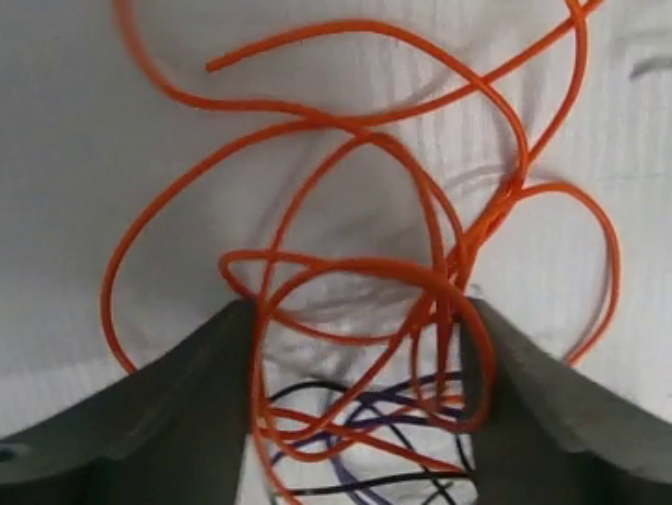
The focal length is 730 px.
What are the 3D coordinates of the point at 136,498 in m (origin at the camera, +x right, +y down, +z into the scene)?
(-0.020, 0.025, 0.073)

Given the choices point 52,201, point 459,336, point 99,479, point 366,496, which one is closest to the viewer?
point 99,479

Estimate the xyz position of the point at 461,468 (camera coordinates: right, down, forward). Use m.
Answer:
(0.030, 0.054, 0.179)

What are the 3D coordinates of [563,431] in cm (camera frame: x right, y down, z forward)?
(2.4, 2.0, 7.8)

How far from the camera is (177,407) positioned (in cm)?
8.9

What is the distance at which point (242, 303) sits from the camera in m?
0.139

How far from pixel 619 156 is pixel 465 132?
34 millimetres

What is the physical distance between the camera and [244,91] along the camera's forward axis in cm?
12.1

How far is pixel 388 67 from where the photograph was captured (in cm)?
12.4

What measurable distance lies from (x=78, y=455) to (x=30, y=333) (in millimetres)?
71

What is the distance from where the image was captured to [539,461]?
79 millimetres

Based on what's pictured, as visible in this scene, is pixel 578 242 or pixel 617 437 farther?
pixel 578 242

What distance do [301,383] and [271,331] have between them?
1.5 centimetres

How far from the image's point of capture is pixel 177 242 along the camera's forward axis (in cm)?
13.2

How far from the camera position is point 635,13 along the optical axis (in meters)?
0.127

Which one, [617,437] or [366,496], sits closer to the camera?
[617,437]

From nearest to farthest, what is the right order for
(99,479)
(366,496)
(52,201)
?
(99,479) < (52,201) < (366,496)

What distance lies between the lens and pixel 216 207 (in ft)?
0.426

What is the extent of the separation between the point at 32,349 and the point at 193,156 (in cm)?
4.9

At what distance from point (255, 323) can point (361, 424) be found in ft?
0.128

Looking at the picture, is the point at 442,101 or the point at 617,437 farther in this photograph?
the point at 442,101

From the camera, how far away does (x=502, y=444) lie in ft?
0.329
